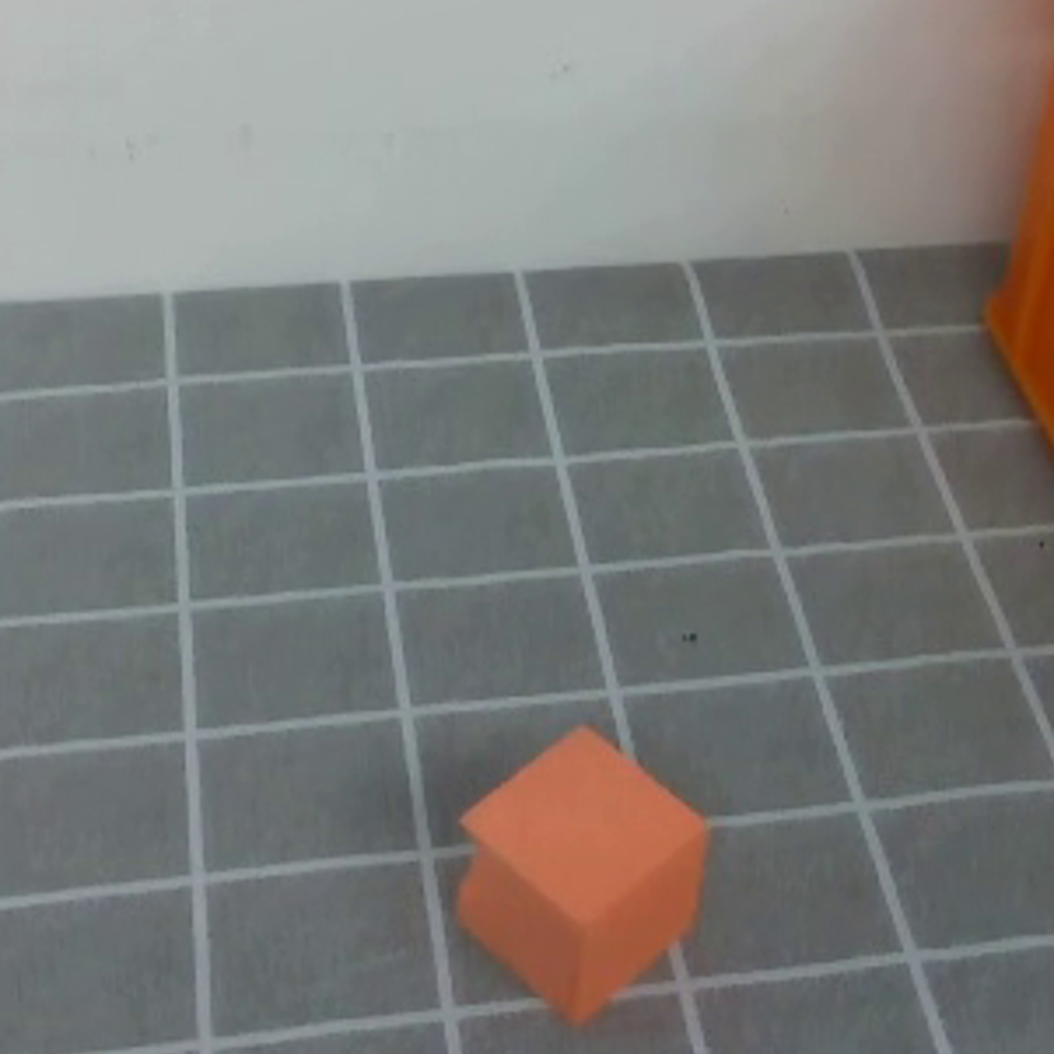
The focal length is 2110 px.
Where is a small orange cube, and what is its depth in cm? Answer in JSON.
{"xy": [583, 887], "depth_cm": 42.0}
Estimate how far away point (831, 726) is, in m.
0.501
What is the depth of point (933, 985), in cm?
45.1
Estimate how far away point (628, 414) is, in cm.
57.9
